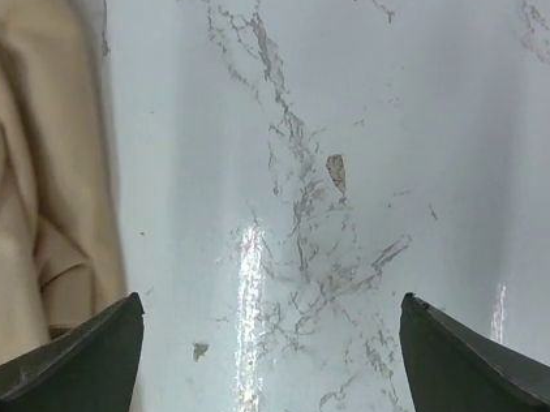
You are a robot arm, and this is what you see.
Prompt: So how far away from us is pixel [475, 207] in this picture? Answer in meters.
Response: 0.192 m

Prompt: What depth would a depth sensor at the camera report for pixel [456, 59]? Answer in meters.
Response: 0.194 m

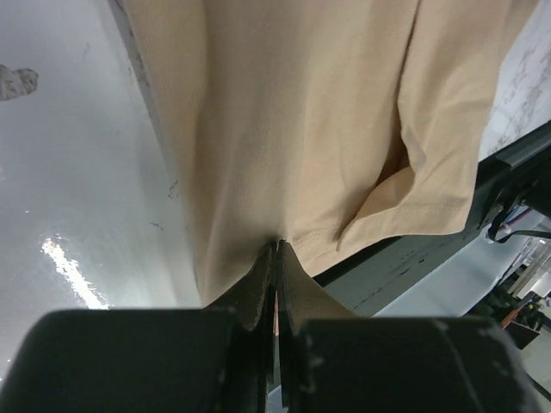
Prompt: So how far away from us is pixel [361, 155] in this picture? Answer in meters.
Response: 0.178 m

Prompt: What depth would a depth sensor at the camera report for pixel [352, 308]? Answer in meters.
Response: 0.303 m

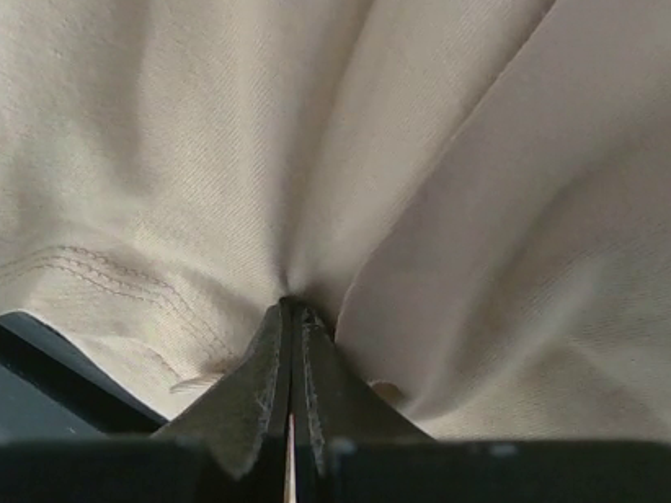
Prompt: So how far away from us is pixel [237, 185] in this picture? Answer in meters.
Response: 0.139 m

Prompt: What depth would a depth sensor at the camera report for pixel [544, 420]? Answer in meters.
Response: 0.150 m

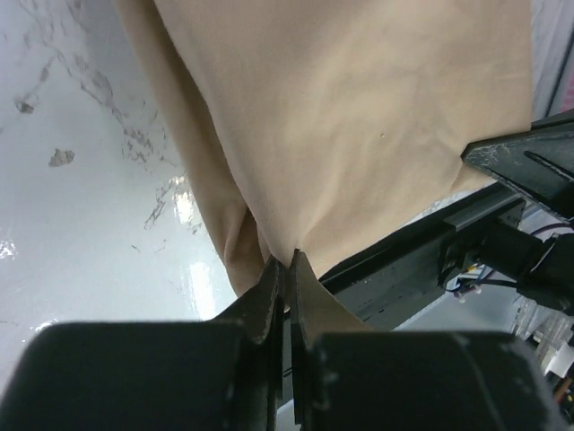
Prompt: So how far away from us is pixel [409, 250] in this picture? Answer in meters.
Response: 0.389 m

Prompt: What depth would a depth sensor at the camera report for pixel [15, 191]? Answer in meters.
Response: 0.156 m

